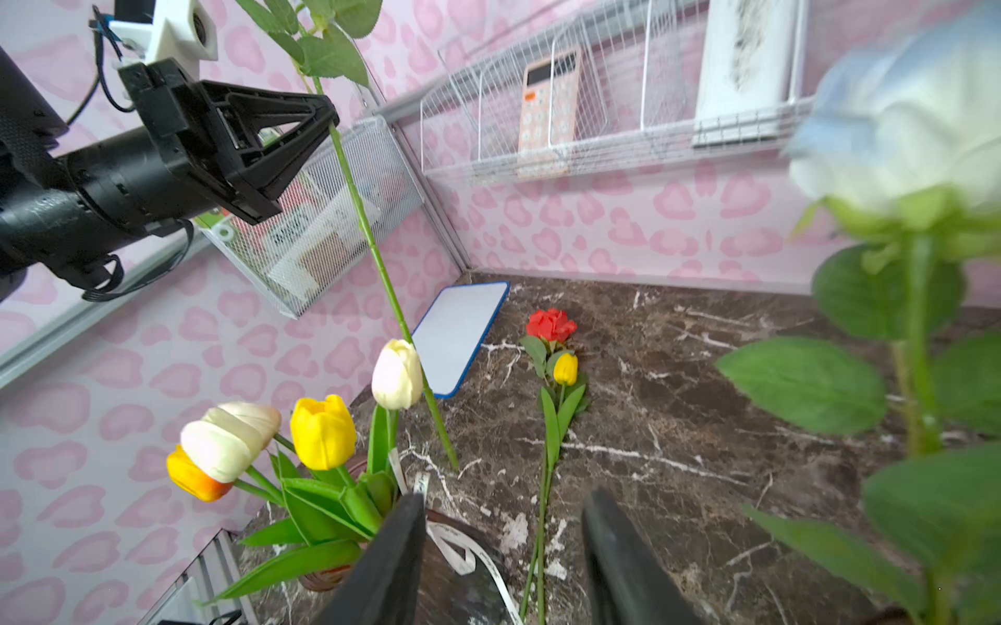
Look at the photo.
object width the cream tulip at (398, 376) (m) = 0.03
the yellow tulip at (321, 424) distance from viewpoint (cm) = 20
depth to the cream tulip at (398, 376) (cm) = 24
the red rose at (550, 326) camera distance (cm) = 58
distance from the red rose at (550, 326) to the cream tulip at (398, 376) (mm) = 374
